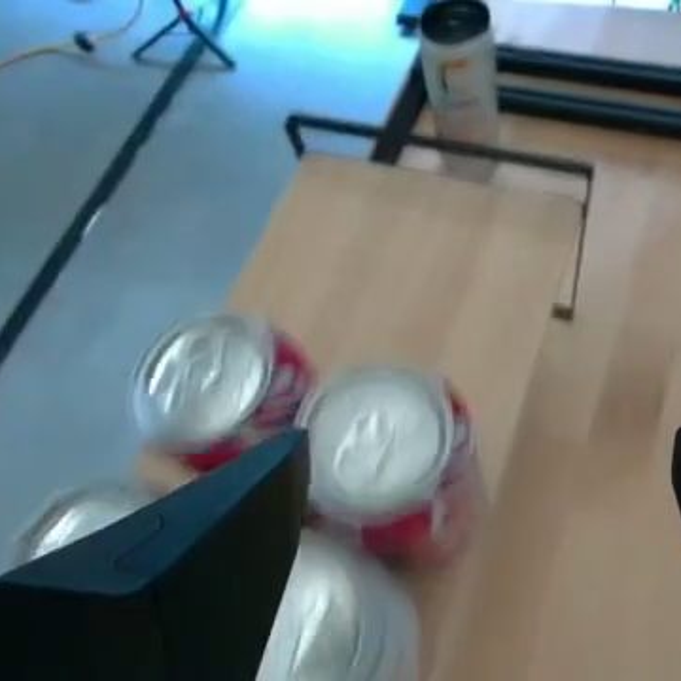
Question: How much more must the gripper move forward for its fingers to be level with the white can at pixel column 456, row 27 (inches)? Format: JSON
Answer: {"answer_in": 16.2}

